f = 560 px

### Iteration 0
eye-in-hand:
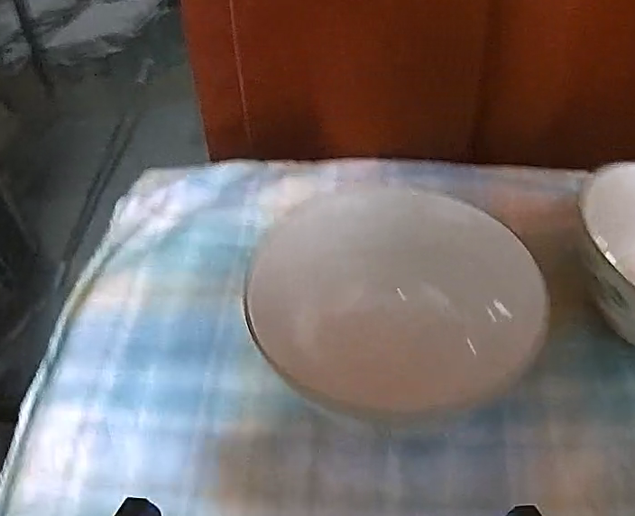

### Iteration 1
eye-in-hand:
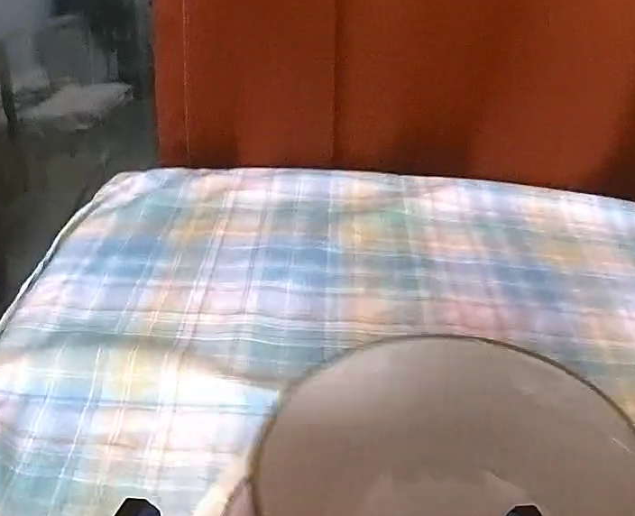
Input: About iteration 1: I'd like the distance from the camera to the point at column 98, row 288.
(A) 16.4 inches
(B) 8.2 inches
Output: (A) 16.4 inches
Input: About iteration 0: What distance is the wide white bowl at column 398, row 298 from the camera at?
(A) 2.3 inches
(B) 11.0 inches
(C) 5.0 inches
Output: (B) 11.0 inches
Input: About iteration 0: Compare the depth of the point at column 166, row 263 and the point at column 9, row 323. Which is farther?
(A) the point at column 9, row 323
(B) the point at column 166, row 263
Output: (A) the point at column 9, row 323
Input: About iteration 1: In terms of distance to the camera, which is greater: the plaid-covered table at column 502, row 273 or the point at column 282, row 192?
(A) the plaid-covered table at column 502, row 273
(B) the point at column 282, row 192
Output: (B) the point at column 282, row 192
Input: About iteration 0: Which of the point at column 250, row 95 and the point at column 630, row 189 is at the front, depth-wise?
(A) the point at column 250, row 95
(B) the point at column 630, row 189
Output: (B) the point at column 630, row 189
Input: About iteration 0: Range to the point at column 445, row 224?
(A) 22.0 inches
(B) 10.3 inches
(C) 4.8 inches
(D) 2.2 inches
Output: (B) 10.3 inches
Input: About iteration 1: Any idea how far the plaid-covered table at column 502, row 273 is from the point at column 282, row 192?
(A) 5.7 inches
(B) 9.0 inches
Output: (B) 9.0 inches
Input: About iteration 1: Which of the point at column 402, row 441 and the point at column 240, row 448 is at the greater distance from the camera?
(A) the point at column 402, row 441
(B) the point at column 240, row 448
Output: (B) the point at column 240, row 448
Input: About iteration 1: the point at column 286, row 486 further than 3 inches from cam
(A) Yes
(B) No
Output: (A) Yes
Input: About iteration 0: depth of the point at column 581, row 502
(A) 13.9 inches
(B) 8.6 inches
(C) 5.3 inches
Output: (B) 8.6 inches
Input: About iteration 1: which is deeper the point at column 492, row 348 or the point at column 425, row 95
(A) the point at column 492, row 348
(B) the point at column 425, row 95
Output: (B) the point at column 425, row 95
